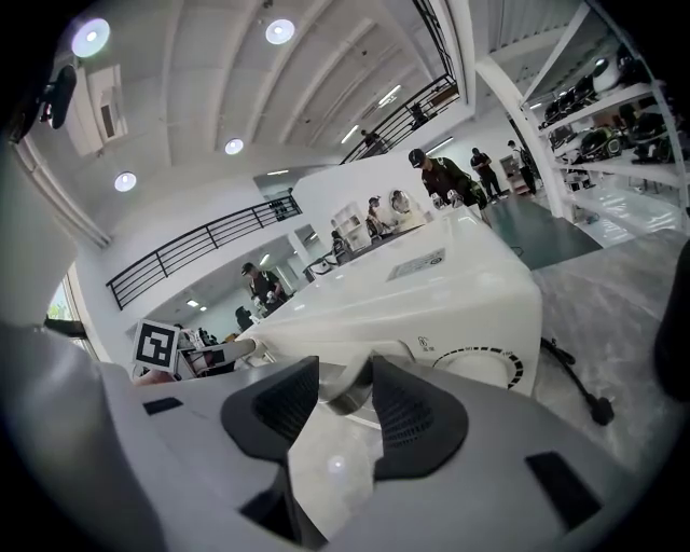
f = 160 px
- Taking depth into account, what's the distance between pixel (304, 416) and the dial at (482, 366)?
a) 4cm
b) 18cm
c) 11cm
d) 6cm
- c
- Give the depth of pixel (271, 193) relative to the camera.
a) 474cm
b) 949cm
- a
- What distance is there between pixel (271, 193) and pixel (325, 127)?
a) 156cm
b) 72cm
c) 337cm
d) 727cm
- c
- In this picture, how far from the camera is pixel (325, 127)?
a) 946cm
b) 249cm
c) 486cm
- c
